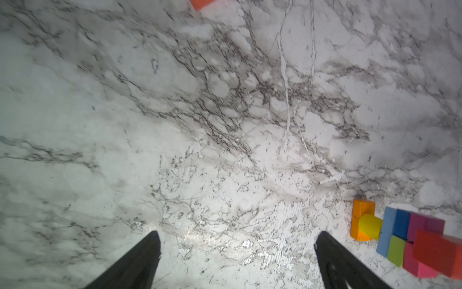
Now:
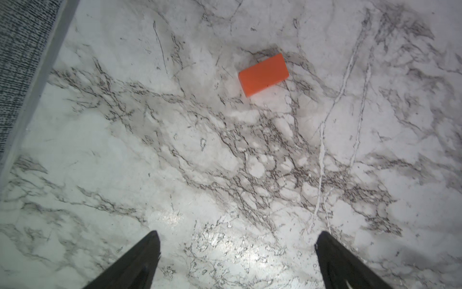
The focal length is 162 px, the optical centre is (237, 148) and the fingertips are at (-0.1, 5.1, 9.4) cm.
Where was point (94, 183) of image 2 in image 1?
[18, 127]
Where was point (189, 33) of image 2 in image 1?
out of view
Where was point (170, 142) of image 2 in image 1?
[115, 66]
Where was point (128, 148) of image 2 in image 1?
[60, 79]
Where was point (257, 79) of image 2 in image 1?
out of view
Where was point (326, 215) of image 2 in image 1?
[299, 129]
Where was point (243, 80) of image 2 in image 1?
out of view
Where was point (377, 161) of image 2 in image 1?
[335, 69]
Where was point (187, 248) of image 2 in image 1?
[155, 190]
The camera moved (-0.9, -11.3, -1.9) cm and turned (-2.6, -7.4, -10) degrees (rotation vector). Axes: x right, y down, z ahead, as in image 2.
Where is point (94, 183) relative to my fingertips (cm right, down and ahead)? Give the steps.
Same point in image 1: (18, 127)
Lens distortion: small
Without the rotation = (18, 127) rotated by (2.6, 7.4, 10) degrees = (73, 92)
Disparity in y = 92 − 183 = -91 px
Pixels from centre = 92 − 148 = -56 px
Depth = (focal length × move down − pixels from centre × move ahead) / disparity = (162 × (-11.3) − (-56) × (-1.9)) / (-91) = (-1830.6 − 106.4) / (-91) = -1937 / (-91) = 21.3 cm
Right of the camera ≈ -19.0 cm
Down from the camera ≈ 4.3 cm
From the fingertips = (right, down, depth) − fingertips = (-19.0, 4.3, 21.3) − (-0.1, 5.1, 9.4) = (-18.9, -0.8, 11.9) cm
Between the fingers? no
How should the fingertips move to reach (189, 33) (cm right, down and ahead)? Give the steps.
Same point in image 1: out of view, so can't triangulate
Estimated depth ≈ 21.0 cm
Right of the camera ≈ -6.3 cm
Down from the camera ≈ -13.9 cm
From the fingertips = (right, down, depth) − fingertips = (-6.3, -13.9, 21.0) − (-0.1, 5.1, 9.4) = (-6.2, -19.0, 11.6) cm
Between the fingers? no
